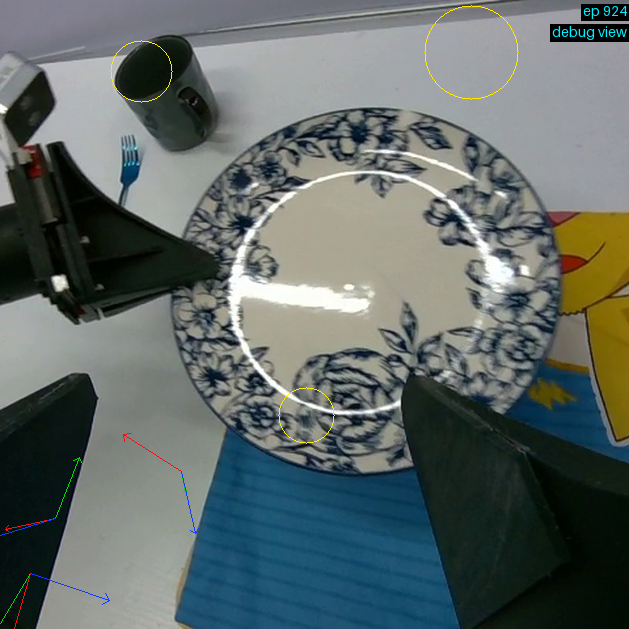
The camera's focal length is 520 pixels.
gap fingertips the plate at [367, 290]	17 centimetres
